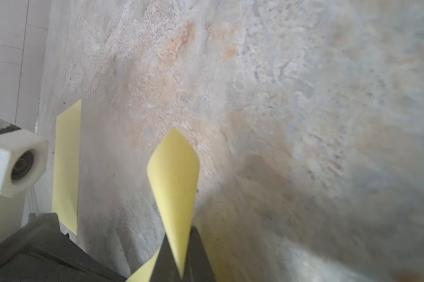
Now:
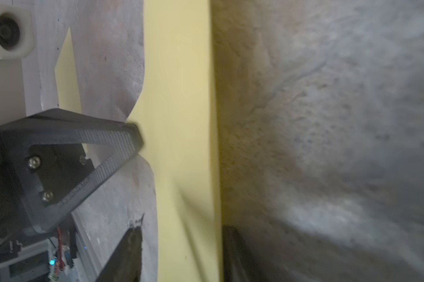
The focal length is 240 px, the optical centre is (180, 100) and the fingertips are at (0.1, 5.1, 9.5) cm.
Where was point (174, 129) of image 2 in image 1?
out of view
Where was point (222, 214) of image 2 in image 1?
out of view
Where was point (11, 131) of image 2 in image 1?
out of view
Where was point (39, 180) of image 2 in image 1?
out of view
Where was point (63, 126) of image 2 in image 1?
[60, 281]
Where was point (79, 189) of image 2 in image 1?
out of view
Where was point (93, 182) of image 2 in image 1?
out of view
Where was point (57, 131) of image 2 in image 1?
out of view
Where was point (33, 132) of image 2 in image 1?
out of view
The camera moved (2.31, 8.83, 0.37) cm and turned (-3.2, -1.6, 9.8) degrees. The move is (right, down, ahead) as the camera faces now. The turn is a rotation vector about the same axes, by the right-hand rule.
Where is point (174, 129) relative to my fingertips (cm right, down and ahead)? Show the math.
In image 1: out of view, so can't triangulate
Estimated depth ≈ 11.5 cm
Right of the camera = (x − centre x) × depth ÷ focal length = (174 − 180) × 11.5 ÷ 240 = -0.3 cm
Down from the camera = (y − centre y) × depth ÷ focal length = (129 − 100) × 11.5 ÷ 240 = 1.4 cm
From the fingertips = (right, down, depth) − fingertips = (-0.3, 1.4, 11.5) − (0.1, 5.1, 9.5) = (-0.4, -3.7, 2.0) cm
Would closing now pinch that exact spot? no
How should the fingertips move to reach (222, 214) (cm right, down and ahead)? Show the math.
In image 1: out of view, so can't triangulate
Estimated depth ≈ 10.1 cm
Right of the camera ≈ 1.8 cm
Down from the camera ≈ 4.5 cm
From the fingertips = (right, down, depth) − fingertips = (1.8, 4.5, 10.1) − (0.1, 5.1, 9.5) = (1.7, -0.6, 0.6) cm
Would closing now pinch that exact spot? maybe
